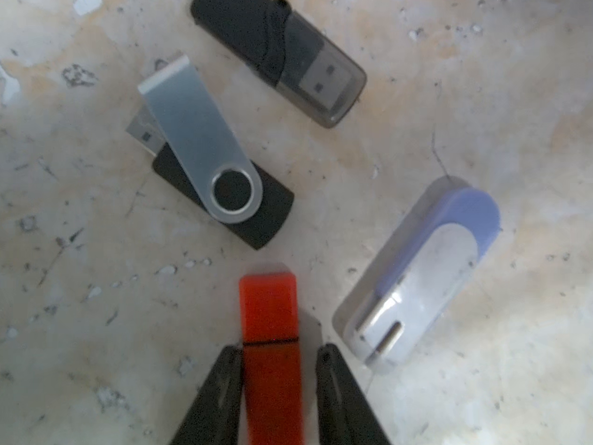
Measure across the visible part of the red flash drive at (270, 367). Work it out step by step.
Real size ~ 1.5 cm
Endpoints: (243, 369), (300, 366)
Size in pixels = sqrt((300 - 243)**2 + (369 - 366)**2) = 57 px
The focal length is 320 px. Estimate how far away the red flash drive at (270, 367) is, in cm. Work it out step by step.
Distance = focal length * real size / size in pixels = 320 * 1.5 / 57 = 8.4 cm
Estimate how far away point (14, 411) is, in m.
0.090
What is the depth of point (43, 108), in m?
0.091
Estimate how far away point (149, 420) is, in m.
0.092
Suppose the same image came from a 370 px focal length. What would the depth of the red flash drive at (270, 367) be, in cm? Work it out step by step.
Distance = focal length * real size / size in pixels = 370 * 1.5 / 57 = 9.7 cm
